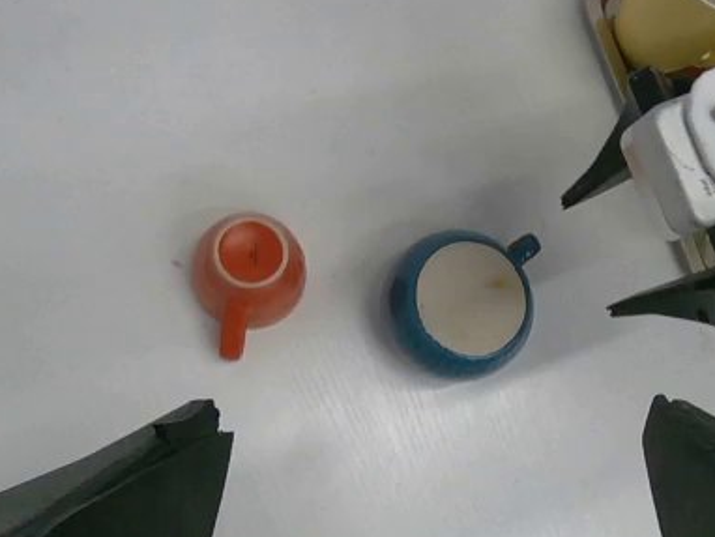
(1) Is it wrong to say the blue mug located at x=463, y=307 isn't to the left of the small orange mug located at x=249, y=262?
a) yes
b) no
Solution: b
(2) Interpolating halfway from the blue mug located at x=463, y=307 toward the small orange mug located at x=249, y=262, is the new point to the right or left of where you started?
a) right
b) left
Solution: b
